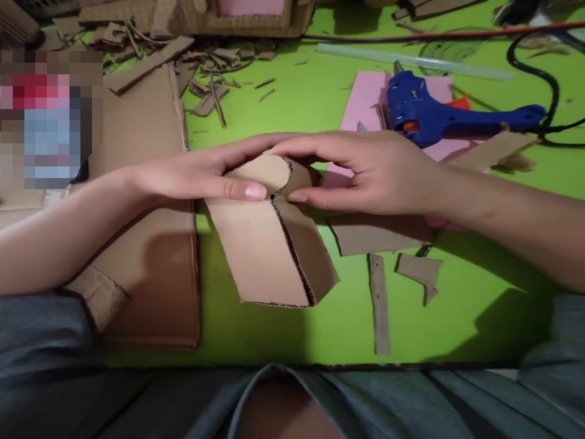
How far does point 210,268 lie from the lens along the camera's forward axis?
0.198m

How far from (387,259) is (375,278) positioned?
0.090ft

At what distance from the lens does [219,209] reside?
15.4 centimetres

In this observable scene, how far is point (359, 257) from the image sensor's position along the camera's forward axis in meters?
0.226

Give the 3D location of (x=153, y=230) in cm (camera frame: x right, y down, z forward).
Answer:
(-15.6, 1.6, 18.4)

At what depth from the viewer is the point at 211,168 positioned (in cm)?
13.6

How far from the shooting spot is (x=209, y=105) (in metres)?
0.210

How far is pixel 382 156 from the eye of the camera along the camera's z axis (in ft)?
0.411

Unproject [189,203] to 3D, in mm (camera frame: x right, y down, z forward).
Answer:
(-115, -25, 193)

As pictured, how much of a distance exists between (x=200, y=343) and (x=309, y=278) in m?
0.165

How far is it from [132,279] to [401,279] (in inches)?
11.11

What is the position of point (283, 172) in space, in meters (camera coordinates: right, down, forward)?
(-0.006, -0.040, 0.125)

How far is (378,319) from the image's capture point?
0.218 metres

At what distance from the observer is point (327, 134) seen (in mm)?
124

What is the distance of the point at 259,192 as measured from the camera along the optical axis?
0.125 metres

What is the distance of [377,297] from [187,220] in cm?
22.0
